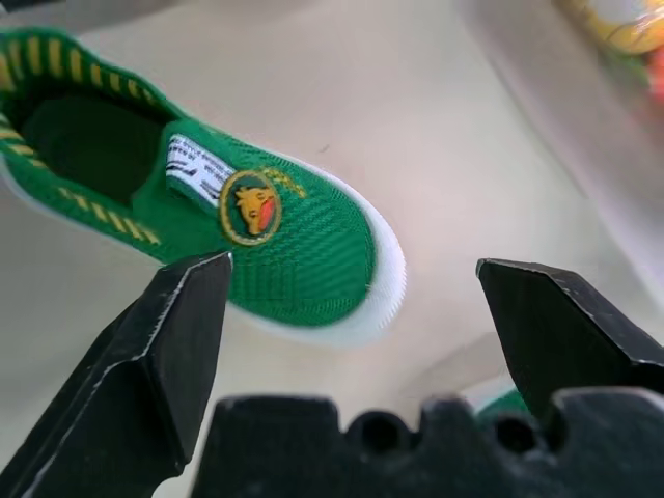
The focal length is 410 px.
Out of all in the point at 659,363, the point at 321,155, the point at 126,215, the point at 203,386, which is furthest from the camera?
the point at 321,155

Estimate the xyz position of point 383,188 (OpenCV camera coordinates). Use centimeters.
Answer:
(2.7, -2.8, 19.1)

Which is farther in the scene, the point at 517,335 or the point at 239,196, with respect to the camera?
the point at 239,196

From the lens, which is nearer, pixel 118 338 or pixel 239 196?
pixel 118 338

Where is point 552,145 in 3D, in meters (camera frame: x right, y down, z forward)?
(0.120, -0.054, 0.215)

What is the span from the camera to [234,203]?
0.467ft

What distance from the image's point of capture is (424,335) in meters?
0.18

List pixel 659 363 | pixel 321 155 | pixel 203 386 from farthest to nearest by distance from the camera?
pixel 321 155 → pixel 203 386 → pixel 659 363

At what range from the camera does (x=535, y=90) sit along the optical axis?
218 mm

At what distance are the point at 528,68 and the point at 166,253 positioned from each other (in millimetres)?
207

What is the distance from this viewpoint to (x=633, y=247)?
21.6cm

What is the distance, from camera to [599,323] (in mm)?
65

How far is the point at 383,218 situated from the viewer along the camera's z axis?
0.18 meters

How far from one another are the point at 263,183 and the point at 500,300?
9.1 centimetres

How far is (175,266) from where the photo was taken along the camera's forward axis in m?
0.08

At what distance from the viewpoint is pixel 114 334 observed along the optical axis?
0.204ft

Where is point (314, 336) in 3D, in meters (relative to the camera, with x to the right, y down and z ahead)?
(-0.005, 0.036, 0.165)

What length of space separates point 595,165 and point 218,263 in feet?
0.71

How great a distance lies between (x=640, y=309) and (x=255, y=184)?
0.21 meters

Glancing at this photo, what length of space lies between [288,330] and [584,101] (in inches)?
7.97

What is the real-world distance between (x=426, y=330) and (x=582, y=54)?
18.1 cm

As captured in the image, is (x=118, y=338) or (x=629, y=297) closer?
(x=118, y=338)

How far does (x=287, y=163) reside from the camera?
16.1 cm
